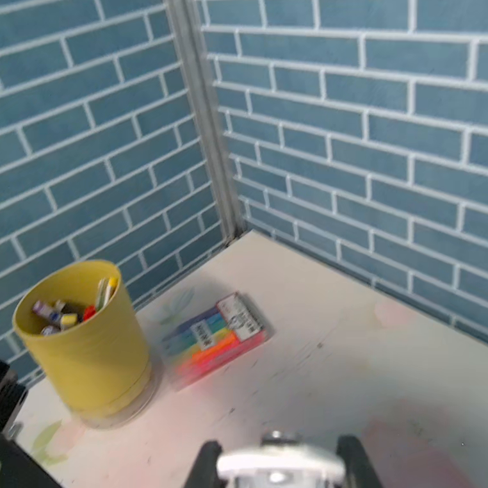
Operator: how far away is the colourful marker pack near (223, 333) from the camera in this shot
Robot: 0.619 m.
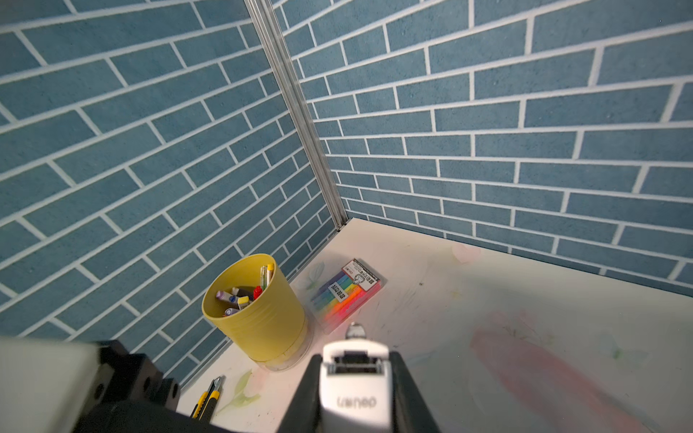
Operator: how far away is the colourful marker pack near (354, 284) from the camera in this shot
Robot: 0.508 m.
